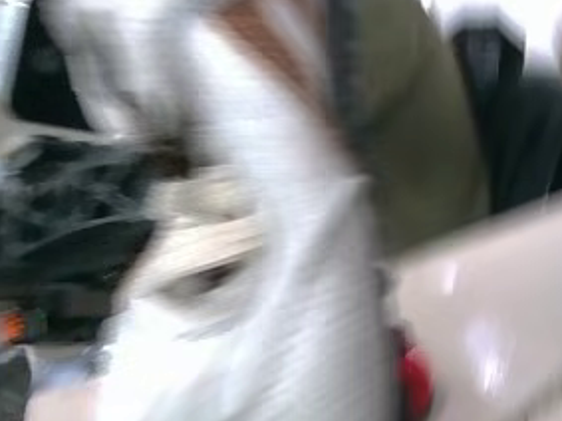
### What's the depth of the spot at 350,6 in this frame? No need to be exact. Reply in plain English.
As far as I can tell, the spot at 350,6 is 18 centimeters from the camera.

### What's the depth of the spot at 211,64 in this frame? No need to be exact. Reply in plain English.
As far as I can tell, the spot at 211,64 is 16 centimeters from the camera.

### What's the depth of the spot at 471,408 in this frame? No need to be exact. Reply in plain English.
As far as I can tell, the spot at 471,408 is 47 centimeters from the camera.

### What's the depth of the spot at 267,58 in this frame? No need to be exact. Reply in plain English.
As far as I can tell, the spot at 267,58 is 16 centimeters from the camera.

### What's the depth of the spot at 316,143 in this frame? No need to be exact. Reply in plain English.
As far as I can tell, the spot at 316,143 is 15 centimeters from the camera.

### What's the depth of the spot at 519,64 in this frame? No need to be exact. Reply in plain English.
As far as I can tell, the spot at 519,64 is 90 centimeters from the camera.

### How far away does the spot at 217,404 sit from the point where this was shot? No need to be exact. Reply in plain English.
The spot at 217,404 lies at roughly 14 centimeters from the camera.

